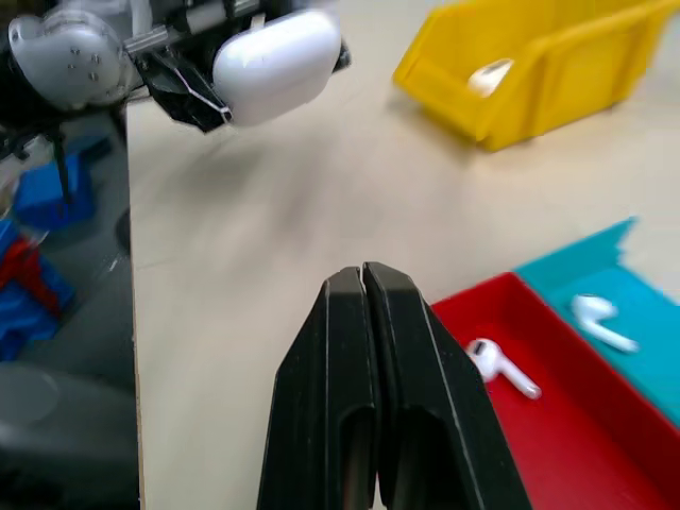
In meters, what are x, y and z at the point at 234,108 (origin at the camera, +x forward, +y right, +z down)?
(0.158, -0.039, -0.054)

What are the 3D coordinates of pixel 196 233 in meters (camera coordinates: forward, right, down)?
(0.309, -0.104, -0.015)

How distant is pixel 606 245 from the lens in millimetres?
225

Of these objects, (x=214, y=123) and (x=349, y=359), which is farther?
(x=214, y=123)

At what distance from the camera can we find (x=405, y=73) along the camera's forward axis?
0.37m

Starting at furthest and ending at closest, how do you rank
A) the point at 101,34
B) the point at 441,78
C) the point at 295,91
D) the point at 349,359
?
the point at 441,78, the point at 101,34, the point at 295,91, the point at 349,359

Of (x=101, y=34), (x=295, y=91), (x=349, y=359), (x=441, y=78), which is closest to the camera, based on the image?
(x=349, y=359)

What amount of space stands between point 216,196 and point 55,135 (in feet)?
0.42

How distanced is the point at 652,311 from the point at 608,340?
35mm

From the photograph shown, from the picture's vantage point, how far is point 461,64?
393 millimetres

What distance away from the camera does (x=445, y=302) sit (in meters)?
0.20

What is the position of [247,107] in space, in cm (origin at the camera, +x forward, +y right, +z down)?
(15.9, -3.4, -5.5)

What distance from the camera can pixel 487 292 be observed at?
0.20 meters

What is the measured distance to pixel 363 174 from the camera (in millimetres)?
338

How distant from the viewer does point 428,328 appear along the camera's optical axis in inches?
2.74

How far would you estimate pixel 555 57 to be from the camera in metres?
0.29

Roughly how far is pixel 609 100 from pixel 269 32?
32.3 centimetres

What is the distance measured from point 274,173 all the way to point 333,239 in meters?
0.10

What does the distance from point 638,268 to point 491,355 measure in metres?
0.12

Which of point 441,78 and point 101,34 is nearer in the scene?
point 101,34

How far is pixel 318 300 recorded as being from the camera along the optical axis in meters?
0.08

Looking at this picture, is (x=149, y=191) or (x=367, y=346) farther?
(x=149, y=191)

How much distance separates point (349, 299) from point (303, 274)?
0.19m
